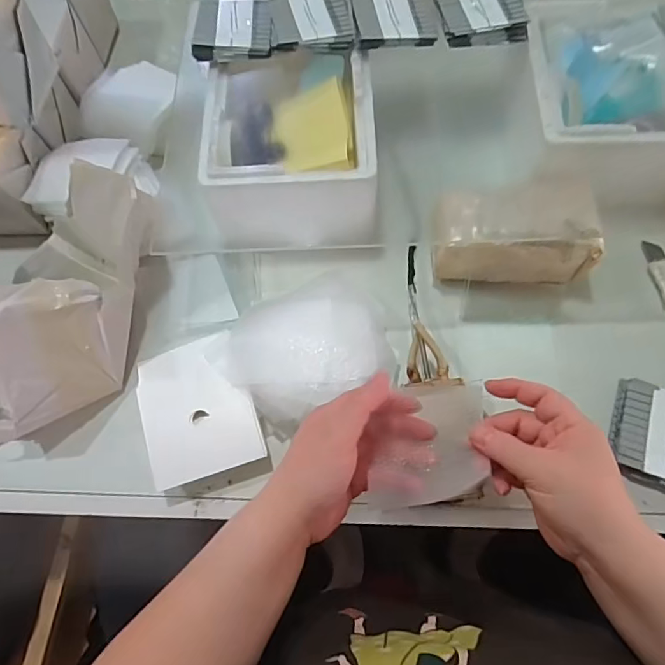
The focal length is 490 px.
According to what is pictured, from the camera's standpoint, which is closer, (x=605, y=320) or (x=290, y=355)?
(x=290, y=355)

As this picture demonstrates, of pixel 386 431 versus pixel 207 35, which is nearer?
pixel 386 431

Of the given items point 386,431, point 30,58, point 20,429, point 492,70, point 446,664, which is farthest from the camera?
point 492,70

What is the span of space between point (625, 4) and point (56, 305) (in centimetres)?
66.2

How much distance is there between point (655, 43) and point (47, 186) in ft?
2.15

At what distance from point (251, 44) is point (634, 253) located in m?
0.45

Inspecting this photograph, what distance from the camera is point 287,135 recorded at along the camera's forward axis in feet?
1.70

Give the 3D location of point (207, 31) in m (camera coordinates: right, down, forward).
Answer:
(-0.130, -0.313, 0.512)

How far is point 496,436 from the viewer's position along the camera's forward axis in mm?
346

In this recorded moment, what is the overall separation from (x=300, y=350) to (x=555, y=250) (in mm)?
250

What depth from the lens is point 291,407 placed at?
17.02 inches

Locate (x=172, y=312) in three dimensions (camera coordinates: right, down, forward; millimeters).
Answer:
(-167, -21, 515)

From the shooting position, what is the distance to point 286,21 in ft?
1.69

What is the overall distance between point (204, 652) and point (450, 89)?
621 mm

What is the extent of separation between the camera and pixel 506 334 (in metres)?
0.49

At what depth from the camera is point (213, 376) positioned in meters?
0.45

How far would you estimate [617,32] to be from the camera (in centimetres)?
52.6

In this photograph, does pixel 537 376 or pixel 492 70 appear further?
pixel 492 70

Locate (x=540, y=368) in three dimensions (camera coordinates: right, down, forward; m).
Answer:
(0.202, 0.035, 0.478)

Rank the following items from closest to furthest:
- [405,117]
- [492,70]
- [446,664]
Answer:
[446,664], [492,70], [405,117]

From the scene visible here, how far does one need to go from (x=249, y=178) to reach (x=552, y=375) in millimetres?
345

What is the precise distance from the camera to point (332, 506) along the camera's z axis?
0.33 metres

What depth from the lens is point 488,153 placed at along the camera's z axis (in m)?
0.61
